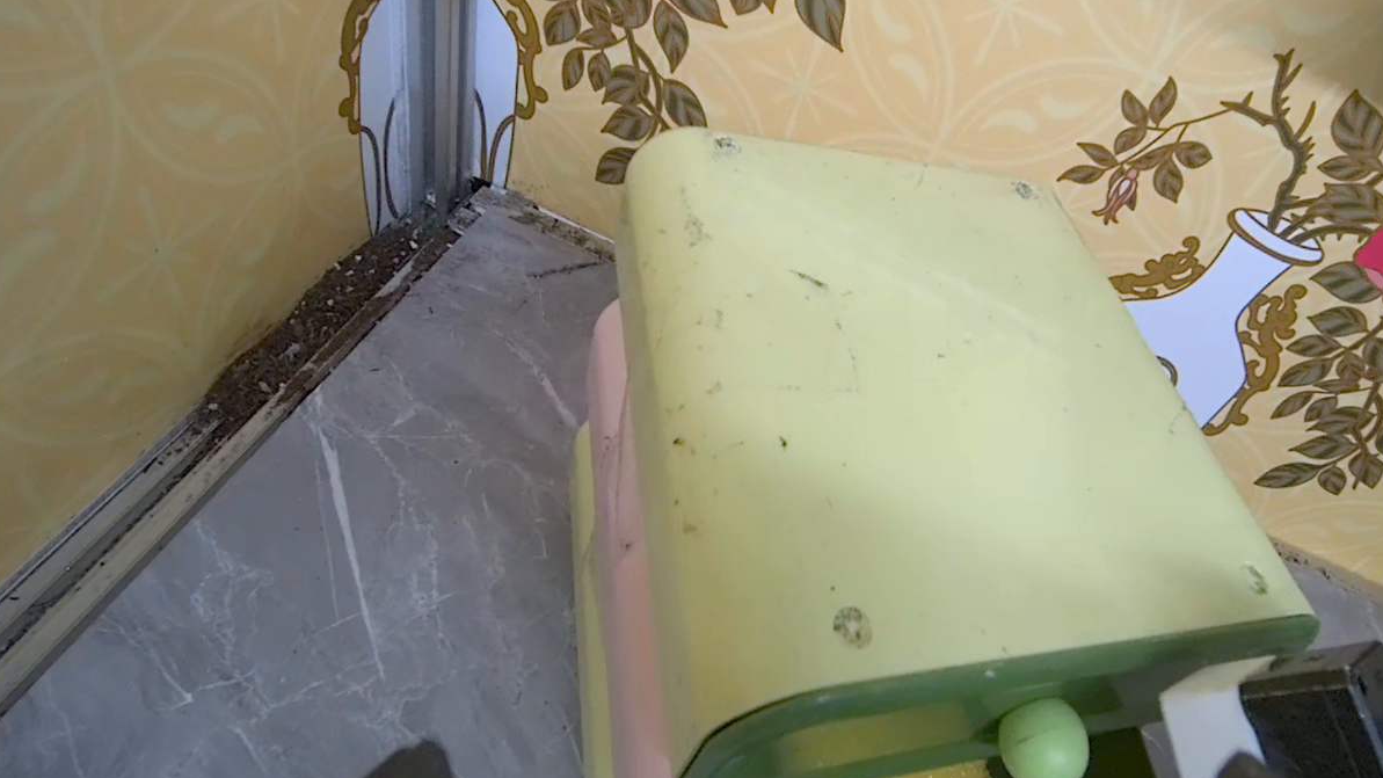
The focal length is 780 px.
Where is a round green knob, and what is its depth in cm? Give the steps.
Location: (1038, 735)
Edges: (1007, 767), (1084, 728)
Size in pixels = sqrt((1084 - 1007)**2 + (767 - 728)**2) = 86 px
Physical size ~ 2.3 cm
Depth = focal length * physical size / size in pixels = 780 * 2.3 / 86 = 20.9 cm
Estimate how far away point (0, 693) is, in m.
0.300
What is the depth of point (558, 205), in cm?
59.1
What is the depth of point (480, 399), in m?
0.454
